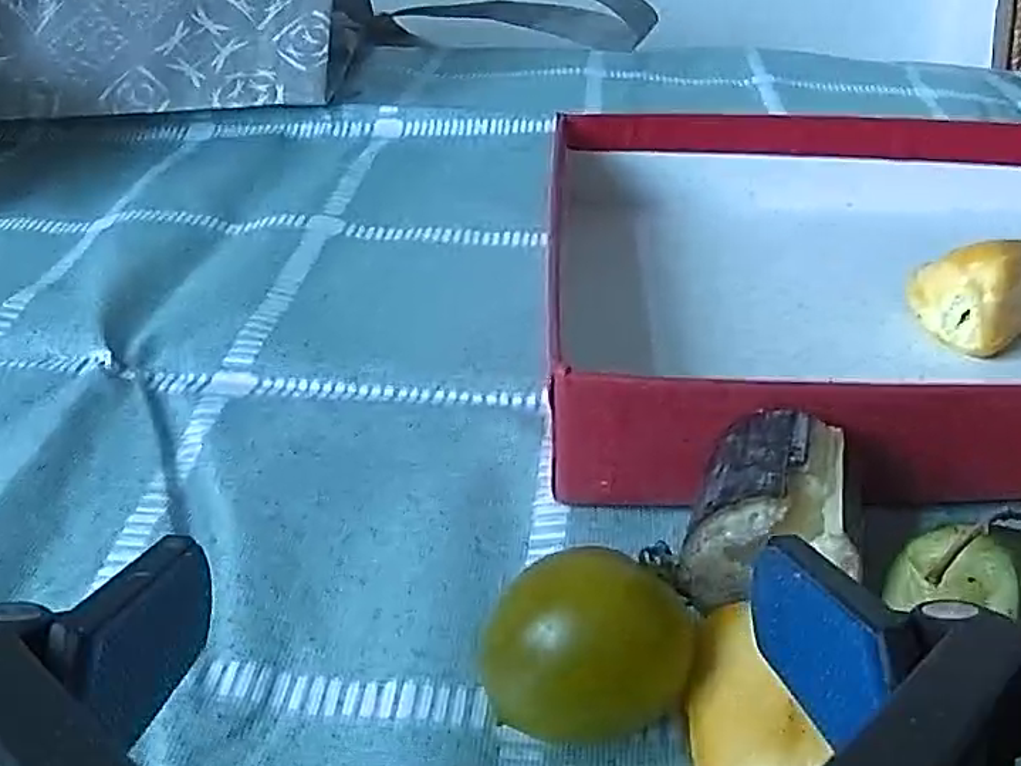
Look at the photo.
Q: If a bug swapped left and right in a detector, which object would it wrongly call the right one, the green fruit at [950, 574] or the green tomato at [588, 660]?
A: the green tomato
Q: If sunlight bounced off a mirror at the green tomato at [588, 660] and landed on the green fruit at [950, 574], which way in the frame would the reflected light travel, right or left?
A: right
